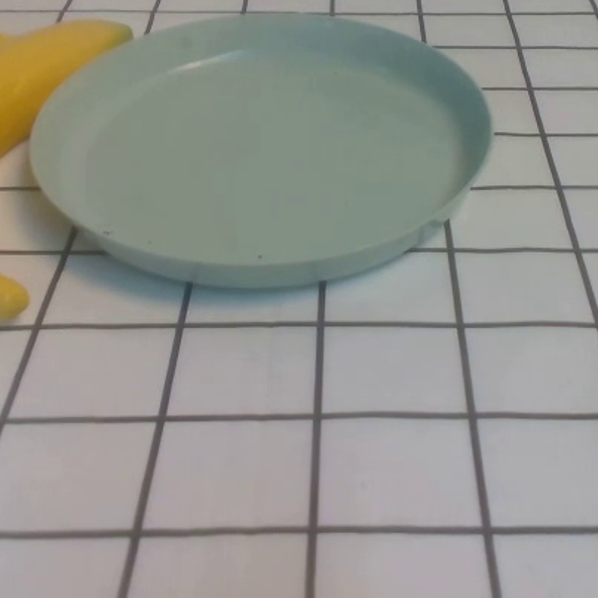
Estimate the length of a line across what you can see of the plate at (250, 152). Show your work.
Real span ≈ 18.5 cm
Opposite edges: (30, 151), (487, 151)
Apparent span = 487 - 30 = 457 px
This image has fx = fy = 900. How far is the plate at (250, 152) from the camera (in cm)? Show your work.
Distance from the camera = focal length * real span / apparent span = 900 * 18.5 / 457 = 36.4 cm
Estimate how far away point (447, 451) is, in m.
0.273
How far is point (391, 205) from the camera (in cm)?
36.2
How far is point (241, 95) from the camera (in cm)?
42.4
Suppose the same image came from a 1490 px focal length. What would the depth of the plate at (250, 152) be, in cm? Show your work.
Distance from the camera = focal length * real span / apparent span = 1490 * 18.5 / 457 = 60.3 cm
